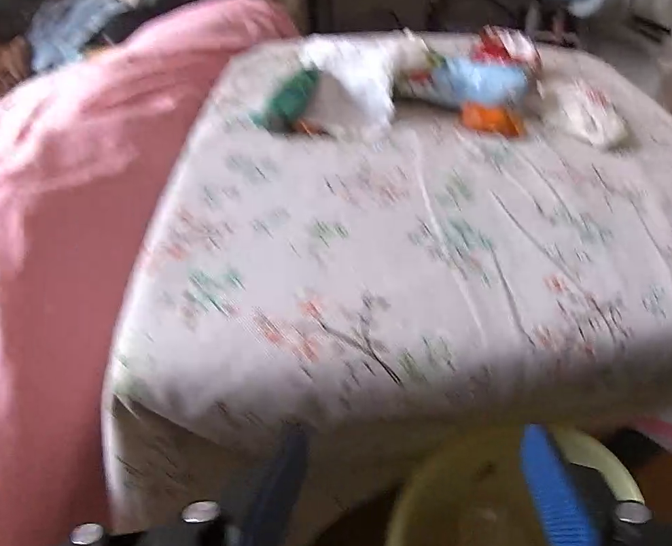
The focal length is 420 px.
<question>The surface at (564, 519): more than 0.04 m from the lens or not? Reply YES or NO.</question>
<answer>YES.</answer>
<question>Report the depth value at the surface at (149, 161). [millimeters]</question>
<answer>The depth is 310 mm.</answer>
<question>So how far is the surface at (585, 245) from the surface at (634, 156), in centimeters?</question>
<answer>Around 16 cm, point to point.</answer>
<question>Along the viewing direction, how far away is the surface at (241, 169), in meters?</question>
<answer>Around 0.28 m.</answer>
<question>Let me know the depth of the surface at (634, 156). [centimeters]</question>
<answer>The depth is 28 cm.</answer>
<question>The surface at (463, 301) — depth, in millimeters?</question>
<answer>I'd say 179 mm.</answer>
